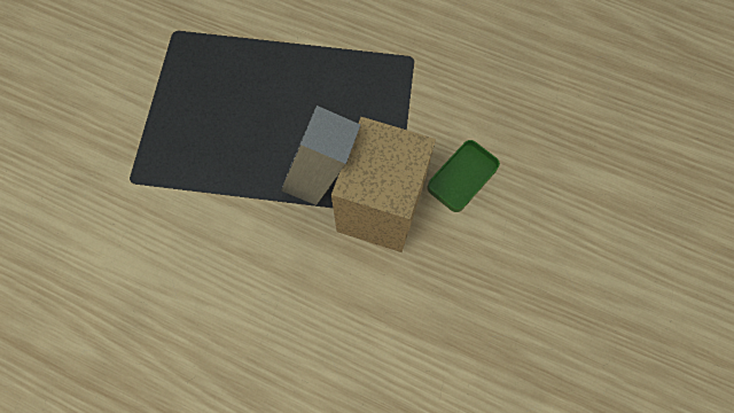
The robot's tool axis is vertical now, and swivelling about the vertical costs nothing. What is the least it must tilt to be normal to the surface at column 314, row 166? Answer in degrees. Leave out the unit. 90
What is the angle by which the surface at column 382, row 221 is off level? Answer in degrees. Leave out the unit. 90
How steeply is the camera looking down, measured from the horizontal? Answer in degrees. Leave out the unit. 70
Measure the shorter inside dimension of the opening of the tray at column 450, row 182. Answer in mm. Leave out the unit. 48
